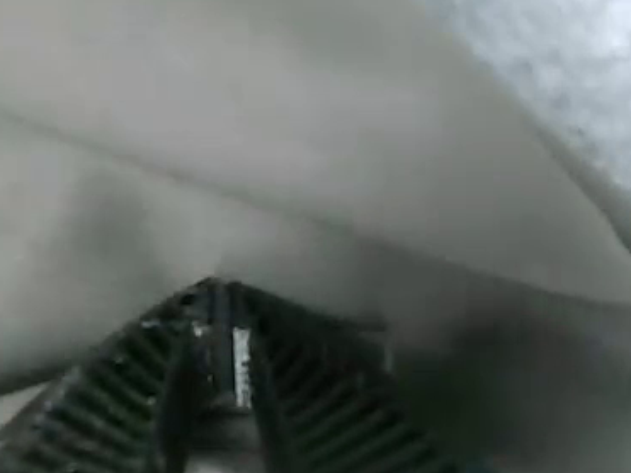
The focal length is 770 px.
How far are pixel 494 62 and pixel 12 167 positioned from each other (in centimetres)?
7.3

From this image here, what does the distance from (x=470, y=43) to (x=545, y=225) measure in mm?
29

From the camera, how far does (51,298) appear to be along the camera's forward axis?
125mm

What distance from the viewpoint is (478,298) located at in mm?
123

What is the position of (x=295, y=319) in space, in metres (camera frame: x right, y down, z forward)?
(-0.003, 0.013, 0.119)

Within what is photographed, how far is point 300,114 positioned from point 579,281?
5.0cm

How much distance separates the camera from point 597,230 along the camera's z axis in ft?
0.383

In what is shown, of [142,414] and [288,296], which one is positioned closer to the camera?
[142,414]

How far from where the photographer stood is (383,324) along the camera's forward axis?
127 mm

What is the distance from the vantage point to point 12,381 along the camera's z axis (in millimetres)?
134

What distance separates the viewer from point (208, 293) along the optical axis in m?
0.122

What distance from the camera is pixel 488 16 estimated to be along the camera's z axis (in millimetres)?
109

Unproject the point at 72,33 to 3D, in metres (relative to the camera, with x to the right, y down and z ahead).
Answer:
(-0.034, -0.028, 0.105)

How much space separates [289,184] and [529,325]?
0.148 feet

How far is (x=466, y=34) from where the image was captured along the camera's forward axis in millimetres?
110

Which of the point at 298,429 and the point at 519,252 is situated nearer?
the point at 298,429

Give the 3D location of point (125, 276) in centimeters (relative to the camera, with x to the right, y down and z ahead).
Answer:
(-3.1, 0.6, 12.4)

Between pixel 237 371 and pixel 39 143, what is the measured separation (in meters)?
0.045

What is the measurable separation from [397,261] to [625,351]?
0.128 feet

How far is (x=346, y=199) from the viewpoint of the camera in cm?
11.4
